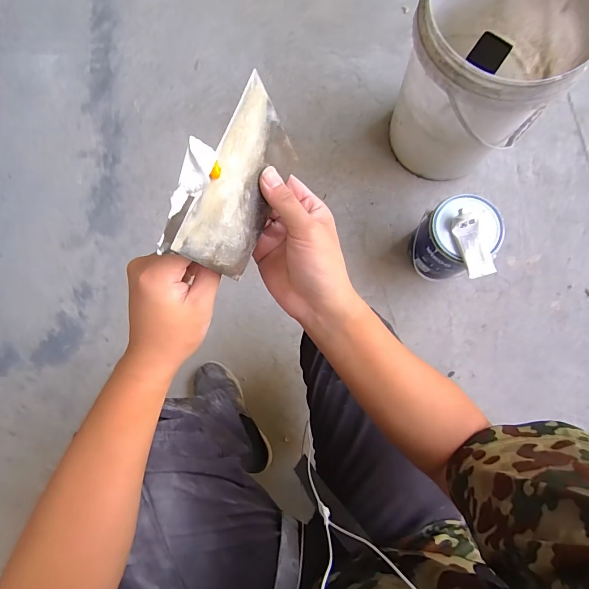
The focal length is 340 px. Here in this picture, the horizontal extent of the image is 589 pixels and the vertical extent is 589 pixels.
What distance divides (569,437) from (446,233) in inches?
18.30

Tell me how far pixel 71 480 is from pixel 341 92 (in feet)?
3.317

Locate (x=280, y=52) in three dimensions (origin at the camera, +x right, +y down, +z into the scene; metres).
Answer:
(-0.039, -0.690, 0.975)

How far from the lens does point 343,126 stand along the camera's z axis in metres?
0.912

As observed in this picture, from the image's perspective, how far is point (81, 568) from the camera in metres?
0.263

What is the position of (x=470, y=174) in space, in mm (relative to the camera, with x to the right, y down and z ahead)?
(459, -313, 893)

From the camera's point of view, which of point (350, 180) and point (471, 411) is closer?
point (471, 411)

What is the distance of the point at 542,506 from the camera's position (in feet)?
0.819

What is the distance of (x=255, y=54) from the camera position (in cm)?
95.9

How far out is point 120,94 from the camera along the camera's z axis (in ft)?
3.067

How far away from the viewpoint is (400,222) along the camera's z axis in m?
0.860

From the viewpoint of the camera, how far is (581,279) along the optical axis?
841mm

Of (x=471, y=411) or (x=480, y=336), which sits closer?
(x=471, y=411)

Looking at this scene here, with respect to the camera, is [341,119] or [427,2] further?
[341,119]

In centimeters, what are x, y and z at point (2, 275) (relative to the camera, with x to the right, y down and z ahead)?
(-70.7, -4.5, 82.5)

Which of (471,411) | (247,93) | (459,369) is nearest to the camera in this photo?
(247,93)

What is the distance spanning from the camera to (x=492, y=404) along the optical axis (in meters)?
0.788

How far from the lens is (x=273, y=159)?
0.911 ft

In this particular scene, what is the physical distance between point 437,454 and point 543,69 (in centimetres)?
81.3

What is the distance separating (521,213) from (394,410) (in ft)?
2.575

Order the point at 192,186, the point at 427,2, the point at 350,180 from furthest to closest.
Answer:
the point at 350,180 → the point at 427,2 → the point at 192,186

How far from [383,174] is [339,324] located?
703mm

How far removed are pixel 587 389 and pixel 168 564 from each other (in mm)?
917
